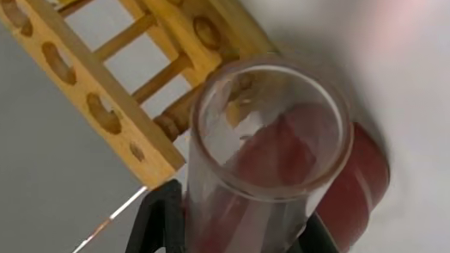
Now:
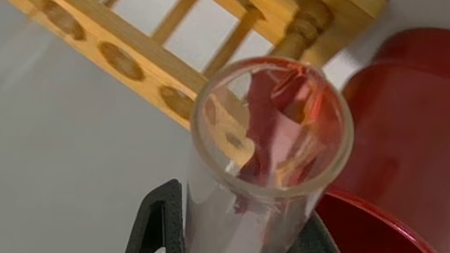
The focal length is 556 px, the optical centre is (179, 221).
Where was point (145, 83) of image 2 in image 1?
[76, 87]
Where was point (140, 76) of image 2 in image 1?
[73, 80]
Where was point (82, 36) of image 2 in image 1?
[29, 32]
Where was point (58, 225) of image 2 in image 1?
out of view
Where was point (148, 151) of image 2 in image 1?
[64, 166]
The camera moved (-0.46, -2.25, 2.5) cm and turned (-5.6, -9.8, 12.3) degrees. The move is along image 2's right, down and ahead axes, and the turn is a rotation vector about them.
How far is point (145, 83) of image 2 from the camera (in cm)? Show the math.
Same point in image 1: (76, 87)
Lens distortion: small
Without the rotation = (76, 87) rotated by (5.6, 9.8, -12.3) degrees = (138, 47)
Shift in y = 47 − 83 = -36 px
Pixels from centre = 47 − 221 = -174 px
Depth = (focal length × move down − pixels from centre × move ahead) / shift = (556 × (-2.25) − (-174) × 2.5) / (-36) = (-1251 − (-435)) / (-36) = -816 / (-36) = 22.7 cm
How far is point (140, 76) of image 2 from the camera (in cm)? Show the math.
Same point in image 1: (73, 80)
Lens distortion: small
Without the rotation = (73, 80) rotated by (5.6, 9.8, -12.3) degrees = (134, 41)
Shift in y = 41 − 76 = -35 px
Pixels from centre = 41 − 221 = -180 px
Depth = (focal length × move down − pixels from centre × move ahead) / shift = (556 × (-2.25) − (-180) × 2.5) / (-35) = (-1251 − (-450)) / (-35) = -801 / (-35) = 22.9 cm
